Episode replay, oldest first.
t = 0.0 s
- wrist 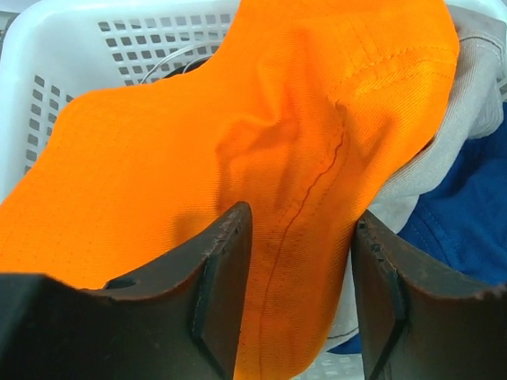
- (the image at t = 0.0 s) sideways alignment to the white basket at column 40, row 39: left: 0.17 metres
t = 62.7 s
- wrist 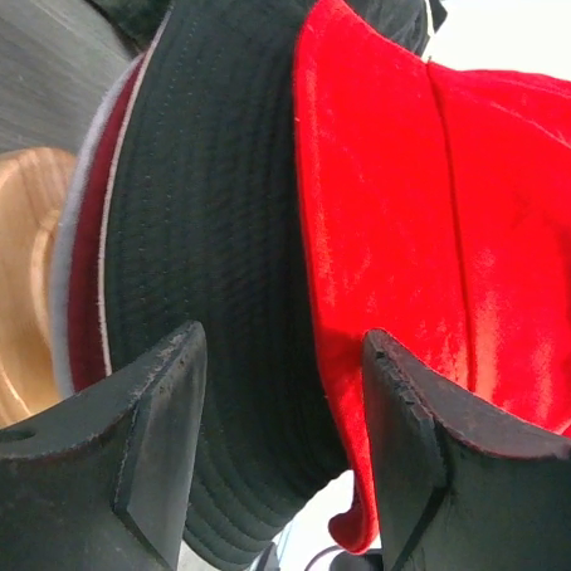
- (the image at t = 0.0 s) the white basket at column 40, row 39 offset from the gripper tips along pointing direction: 0.14 metres
